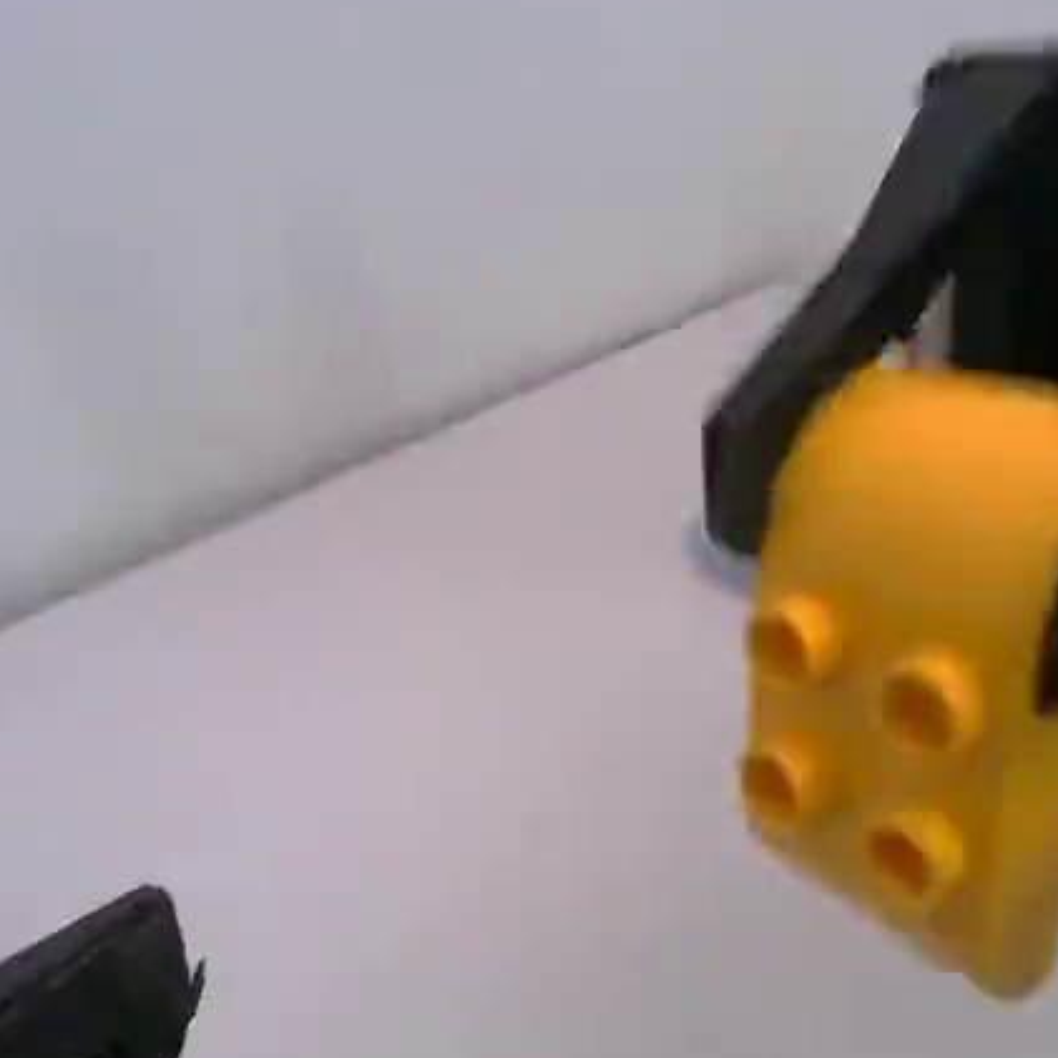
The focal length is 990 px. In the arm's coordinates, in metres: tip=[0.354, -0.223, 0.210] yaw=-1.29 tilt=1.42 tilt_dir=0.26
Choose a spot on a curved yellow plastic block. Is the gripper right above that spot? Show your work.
Curved yellow plastic block: pixel (905, 770)
Where the gripper would land: below the image
Gap right in the image ~ 0.018 m
Gap up in the image ~ 0.005 m
Image right, in the arm's axes = (cos(yaw), sin(yaw)) = (cos(-1.29), sin(-1.29)) = (0.277, -0.961)
Image up, in the arm's axes = (-sin(yaw), cos(yaw)) = (0.961, 0.277)
Move = gap right * image right + gap up * image up = 0.018 * (0.277, -0.961) + 0.005 * (0.961, 0.277) = (0.010, -0.016) m
Goal = tip + move = (0.354, -0.223) + (0.010, -0.016) = (0.364, -0.239) m
Distance to move = sqrt(0.010**2 + (-0.016)**2) = 0.019 m
Lined up (within 0.02 m)? 0.019 < 0.02, so yes
